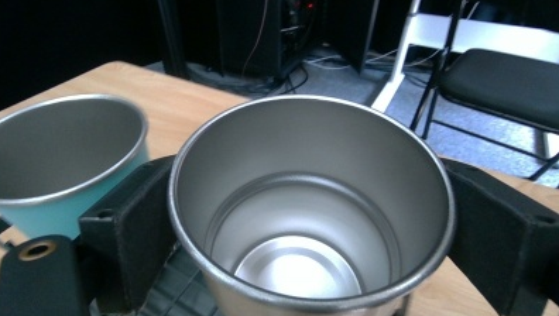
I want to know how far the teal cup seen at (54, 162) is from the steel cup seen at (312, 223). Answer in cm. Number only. 16.5
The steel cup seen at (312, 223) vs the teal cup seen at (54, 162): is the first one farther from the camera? no
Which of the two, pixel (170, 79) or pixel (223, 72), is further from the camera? pixel (223, 72)
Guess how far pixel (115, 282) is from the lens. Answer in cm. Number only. 6.3
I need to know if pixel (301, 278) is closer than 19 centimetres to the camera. yes
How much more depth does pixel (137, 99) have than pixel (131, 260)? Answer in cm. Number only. 42.5
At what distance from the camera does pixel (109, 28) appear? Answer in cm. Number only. 130.0
